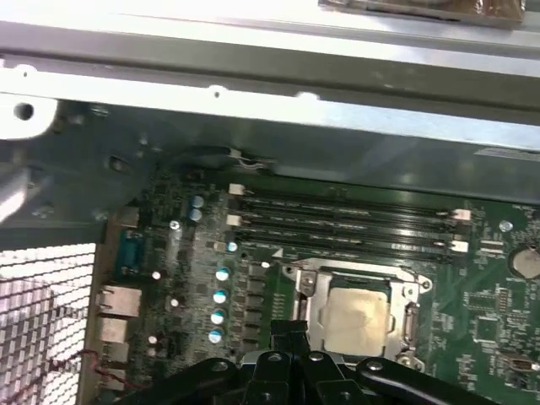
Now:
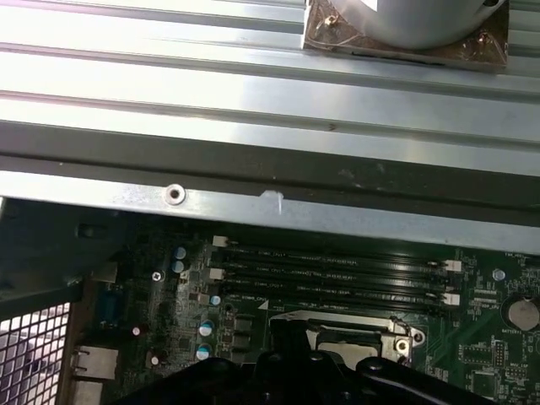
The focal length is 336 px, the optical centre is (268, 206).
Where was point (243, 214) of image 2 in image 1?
[280, 113]
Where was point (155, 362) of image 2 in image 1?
[175, 304]
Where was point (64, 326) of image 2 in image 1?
[91, 265]
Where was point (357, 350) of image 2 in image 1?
[367, 295]
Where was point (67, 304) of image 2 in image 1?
[93, 244]
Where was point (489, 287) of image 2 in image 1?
[496, 238]
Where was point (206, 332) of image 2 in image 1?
[222, 277]
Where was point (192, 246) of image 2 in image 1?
[209, 196]
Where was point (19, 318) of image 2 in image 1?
[53, 249]
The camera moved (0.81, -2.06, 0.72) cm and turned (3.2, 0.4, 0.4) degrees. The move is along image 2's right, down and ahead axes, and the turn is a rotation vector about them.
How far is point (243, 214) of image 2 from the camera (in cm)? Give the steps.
Same point in image 1: (280, 113)
Lens distortion: small
Corrected for the turn = (280, 113) rotated by (-3.2, -0.4, -0.4) degrees = (277, 133)
Parallax in y = 133 − 214 = -81 px
Pixels from centre = 133 − 206 = -73 px
Depth = (focal length × move down − pixels from centre × move ahead) ÷ parallax = (336 × (-2.06) − (-73) × 0.72) ÷ (-81) = (-692.16 − (-52.56)) ÷ (-81) = -639.6 ÷ (-81) = 7.9 cm
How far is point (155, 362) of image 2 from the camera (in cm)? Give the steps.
Same point in image 1: (175, 304)
Lens distortion: small
Corrected for the turn = (175, 304) rotated by (-3.2, -0.4, -0.4) degrees = (172, 326)
Parallax in y = 326 − 362 = -36 px
Pixels from centre = 326 − 206 = 120 px
Depth = (focal length × move down − pixels from centre × move ahead) ÷ parallax = (336 × (-2.06) − 120 × 0.72) ÷ (-36) = (-692.16 − 86.4) ÷ (-36) = -778.56 ÷ (-36) = 21.6 cm
